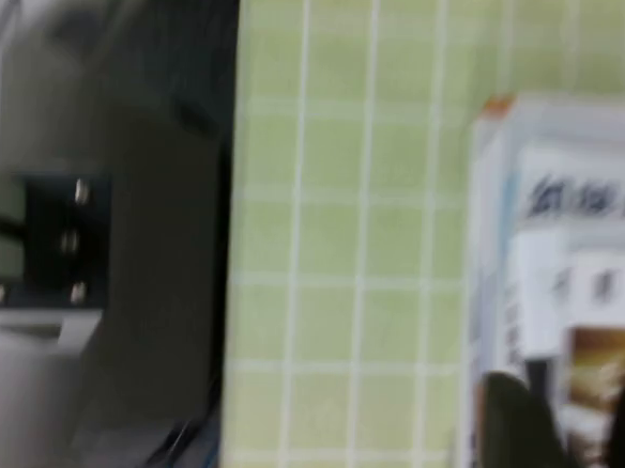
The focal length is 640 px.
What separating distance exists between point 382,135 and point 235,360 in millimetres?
140

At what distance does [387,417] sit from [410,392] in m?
0.017

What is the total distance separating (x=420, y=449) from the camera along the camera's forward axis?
334 millimetres

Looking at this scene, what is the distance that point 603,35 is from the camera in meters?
0.350

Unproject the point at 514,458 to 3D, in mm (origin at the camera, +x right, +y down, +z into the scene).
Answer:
(26, 29, 83)

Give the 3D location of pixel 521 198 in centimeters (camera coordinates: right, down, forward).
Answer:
(9.2, -1.6, 28.8)

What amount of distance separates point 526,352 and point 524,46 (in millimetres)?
168

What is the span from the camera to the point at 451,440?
336 mm

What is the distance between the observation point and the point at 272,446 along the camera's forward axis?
32.6 cm

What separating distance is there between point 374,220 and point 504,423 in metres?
0.250

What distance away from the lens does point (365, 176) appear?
13.38 inches

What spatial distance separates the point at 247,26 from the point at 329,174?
8.6 cm

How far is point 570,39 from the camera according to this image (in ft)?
1.151

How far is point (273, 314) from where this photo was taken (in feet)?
1.080

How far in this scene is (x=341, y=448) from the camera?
0.330 metres

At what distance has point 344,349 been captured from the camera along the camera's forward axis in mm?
332

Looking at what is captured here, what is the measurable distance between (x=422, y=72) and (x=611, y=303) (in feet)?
0.494

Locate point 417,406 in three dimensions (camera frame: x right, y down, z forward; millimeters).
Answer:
(54, 90, 334)
